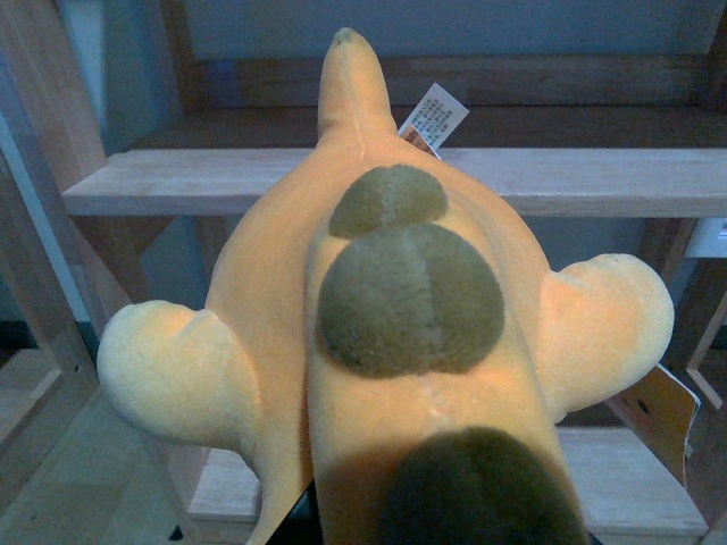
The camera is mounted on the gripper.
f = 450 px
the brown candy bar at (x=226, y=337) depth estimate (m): no brown candy bar in this image
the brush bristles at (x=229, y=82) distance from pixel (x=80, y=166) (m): not in view
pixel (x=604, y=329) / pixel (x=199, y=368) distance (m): 0.125
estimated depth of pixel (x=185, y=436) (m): 0.134
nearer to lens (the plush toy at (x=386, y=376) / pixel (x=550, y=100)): plush toy at (x=386, y=376)
